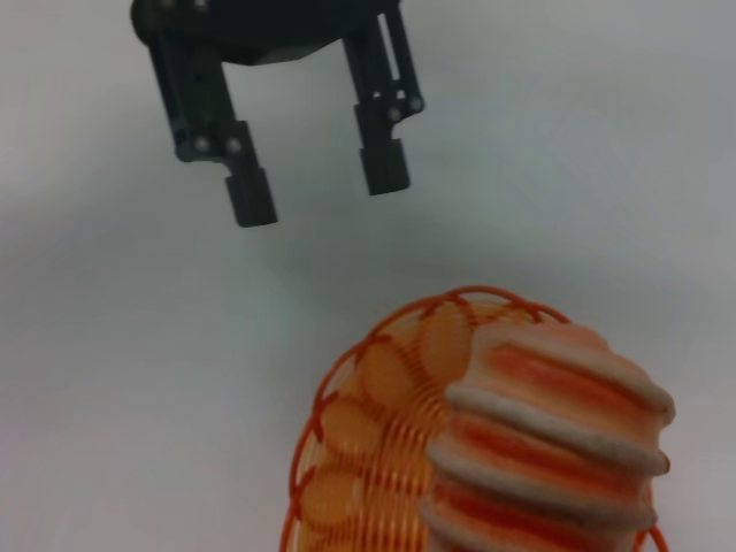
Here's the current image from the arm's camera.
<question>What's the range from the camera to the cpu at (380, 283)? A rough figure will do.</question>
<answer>I can't find the cpu in this picture.</answer>
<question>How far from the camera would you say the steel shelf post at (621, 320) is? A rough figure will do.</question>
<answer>I can't answer that: there isn't a steel shelf post in the photo.</answer>
<question>Distance of the basket at (368, 437) from the lens? A rough figure will do.</question>
<answer>29 cm</answer>
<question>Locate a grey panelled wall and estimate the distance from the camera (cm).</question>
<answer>I can't find the grey panelled wall in this picture.</answer>
